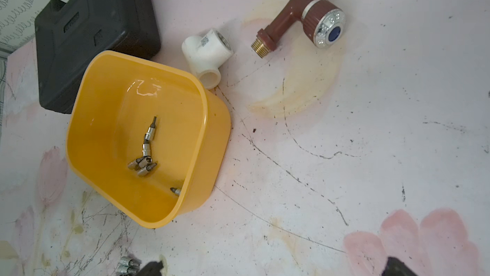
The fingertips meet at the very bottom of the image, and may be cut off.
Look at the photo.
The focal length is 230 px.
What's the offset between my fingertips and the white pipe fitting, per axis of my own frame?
Roughly 3.1in to the left, 1.7in up and 9.3in forward.

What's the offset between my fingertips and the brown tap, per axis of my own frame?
Roughly 1.3in to the right, 3.4in up and 8.1in forward.

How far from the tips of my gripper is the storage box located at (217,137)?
The gap is 7.3in.

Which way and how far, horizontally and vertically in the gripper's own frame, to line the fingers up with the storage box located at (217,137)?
The alignment correction needed for the storage box located at (217,137) in the gripper's own frame is 2.4in to the left and 1.1in down.

